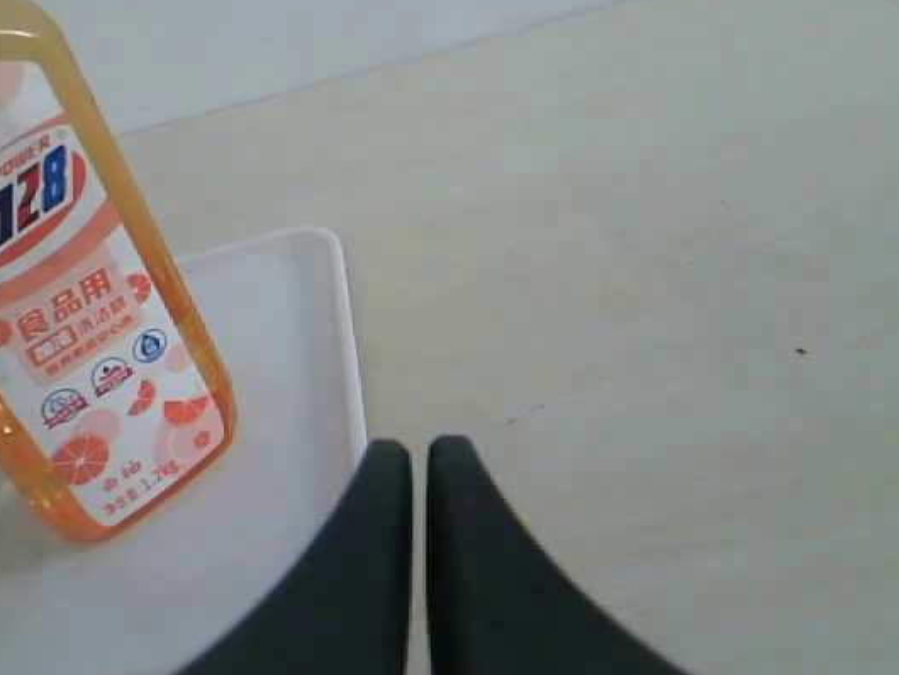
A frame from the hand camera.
how far ahead of the gripper tips is the white tray at (x=279, y=345) along its axis
I need it in meters. No need to be exact. Format: JSON
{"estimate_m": 0.29}
How far laterally do the gripper fingers have to travel to be aligned with the orange soap bottle at (x=43, y=275), in meters? No need to be exact. Format: JSON Count left as positive.
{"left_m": 0.13}
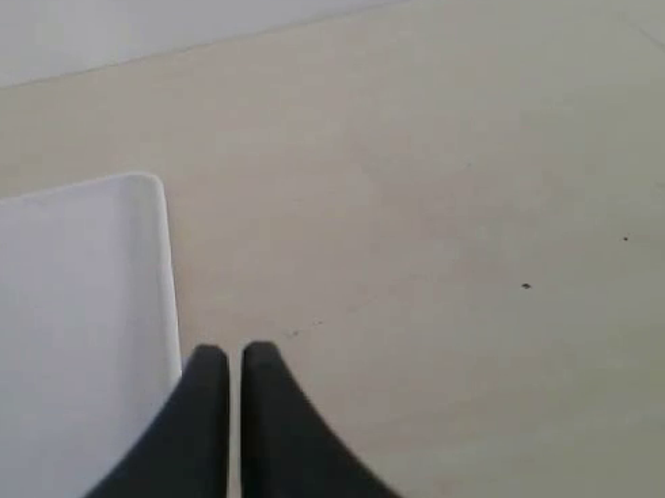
how far ahead of the gripper tips is the white tray at (x=6, y=349) along its axis
I need it in meters. No need to be exact. Format: JSON
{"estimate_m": 0.23}
How far laterally do the gripper fingers have to travel to be aligned with the white tray at (x=6, y=349), in meters? No need to be exact. Format: JSON Positive means left.
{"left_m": 0.13}
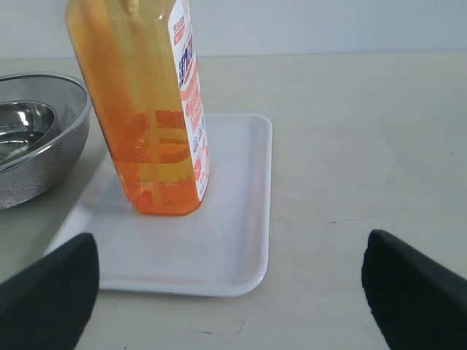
how far ahead of the gripper tips is the white tray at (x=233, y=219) along its axis
I need it in meters. No need to be exact. Format: JSON
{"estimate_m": 0.21}
How far laterally do the gripper fingers have to travel to be aligned with the orange soap bottle, in meters? No need to be exact. Format: JSON Positive means left.
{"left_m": 0.07}
